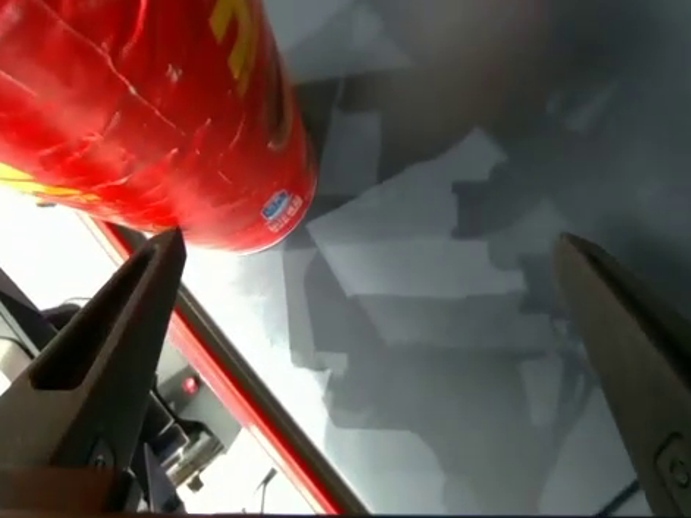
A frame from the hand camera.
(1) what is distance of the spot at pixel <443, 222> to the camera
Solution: Approximately 0.206 m.
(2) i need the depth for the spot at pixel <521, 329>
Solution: Somewhere near 0.202 m.
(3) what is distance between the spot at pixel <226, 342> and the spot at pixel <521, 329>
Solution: That's roughly 0.124 m.
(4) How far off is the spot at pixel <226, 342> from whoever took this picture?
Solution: The camera is 0.201 m from the spot at pixel <226, 342>.
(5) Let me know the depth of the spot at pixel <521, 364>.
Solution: It's roughly 0.200 m from the lens.
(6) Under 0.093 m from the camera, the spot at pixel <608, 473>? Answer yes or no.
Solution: no
